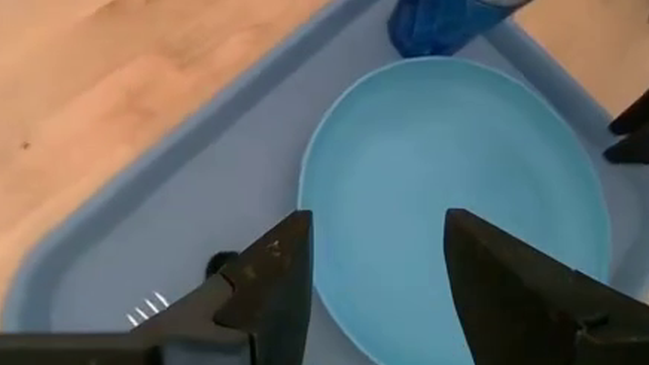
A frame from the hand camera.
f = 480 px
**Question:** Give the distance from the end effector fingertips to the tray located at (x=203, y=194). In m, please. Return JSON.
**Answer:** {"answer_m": 0.249}

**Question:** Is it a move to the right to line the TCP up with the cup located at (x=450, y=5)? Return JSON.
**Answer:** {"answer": true}

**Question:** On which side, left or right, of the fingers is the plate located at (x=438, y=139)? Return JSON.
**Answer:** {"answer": "right"}

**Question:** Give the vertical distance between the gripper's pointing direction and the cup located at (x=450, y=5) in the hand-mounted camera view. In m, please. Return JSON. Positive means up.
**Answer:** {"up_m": 0.038}

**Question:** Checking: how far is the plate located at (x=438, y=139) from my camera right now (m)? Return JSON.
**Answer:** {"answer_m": 0.391}

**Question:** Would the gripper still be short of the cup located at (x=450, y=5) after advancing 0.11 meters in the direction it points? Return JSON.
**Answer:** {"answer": true}

